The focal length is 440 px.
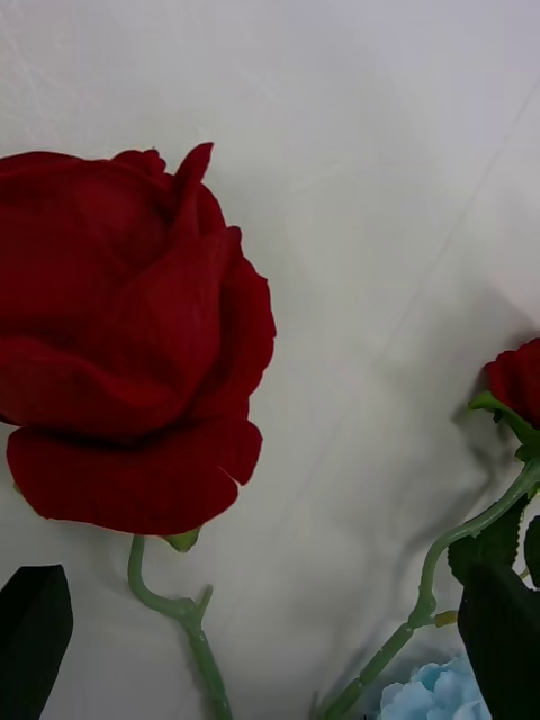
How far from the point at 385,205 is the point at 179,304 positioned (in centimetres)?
11.8

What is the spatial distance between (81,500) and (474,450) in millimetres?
180

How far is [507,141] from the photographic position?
0.630 ft

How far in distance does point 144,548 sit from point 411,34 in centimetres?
21.0

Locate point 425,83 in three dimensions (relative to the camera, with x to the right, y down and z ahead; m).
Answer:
(0.062, -0.108, 0.171)

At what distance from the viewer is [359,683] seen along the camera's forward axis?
184mm

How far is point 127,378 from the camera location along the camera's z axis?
80 millimetres

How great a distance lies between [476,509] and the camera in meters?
0.208

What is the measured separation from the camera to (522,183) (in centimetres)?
19.8

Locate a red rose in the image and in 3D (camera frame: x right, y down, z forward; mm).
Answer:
(125, 350), at (-25, -2, 78)

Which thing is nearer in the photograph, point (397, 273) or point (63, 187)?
point (63, 187)

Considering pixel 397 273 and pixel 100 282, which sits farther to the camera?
pixel 397 273

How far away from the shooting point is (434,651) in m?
0.207

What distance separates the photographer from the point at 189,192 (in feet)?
0.275

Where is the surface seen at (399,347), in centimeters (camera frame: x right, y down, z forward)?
(5.4, -0.5, 17.9)

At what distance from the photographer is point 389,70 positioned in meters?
0.163

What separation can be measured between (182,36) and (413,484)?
185 millimetres

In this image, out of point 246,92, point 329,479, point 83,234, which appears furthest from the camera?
point 329,479
